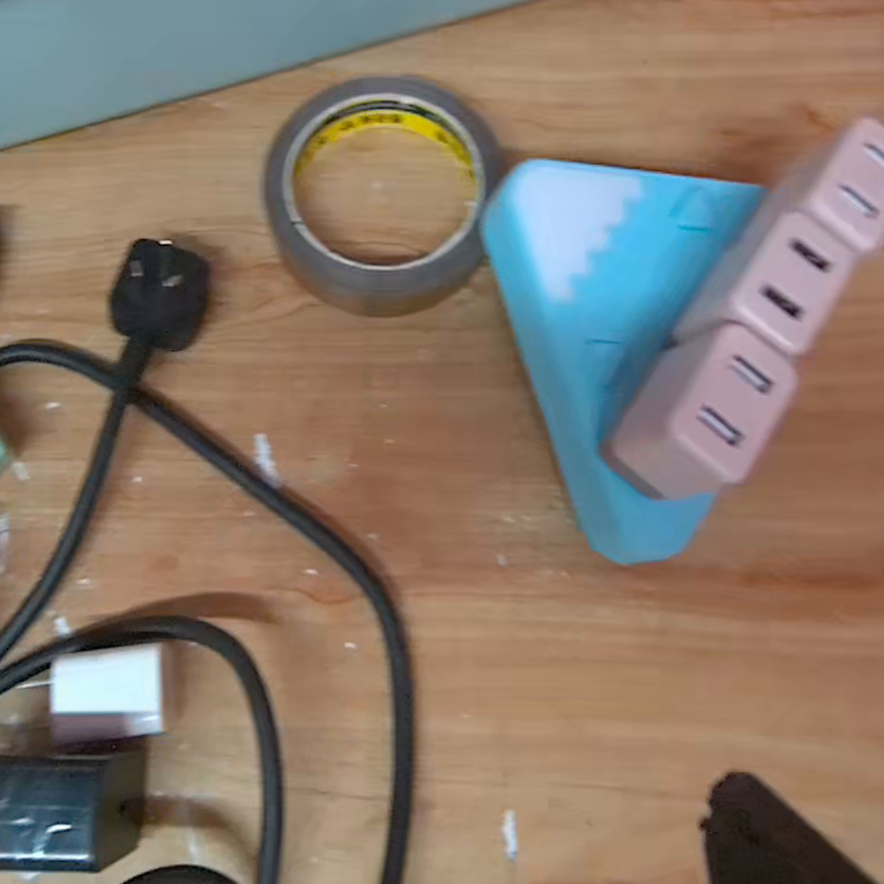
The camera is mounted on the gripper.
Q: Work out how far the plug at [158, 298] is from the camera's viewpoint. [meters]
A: It's about 0.300m away.
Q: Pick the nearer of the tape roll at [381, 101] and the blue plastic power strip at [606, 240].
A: The blue plastic power strip is nearer.
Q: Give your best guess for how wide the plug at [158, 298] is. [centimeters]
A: It measures about 3.6cm.
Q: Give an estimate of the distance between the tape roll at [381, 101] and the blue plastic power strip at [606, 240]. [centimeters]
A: They're about 11.7cm apart.
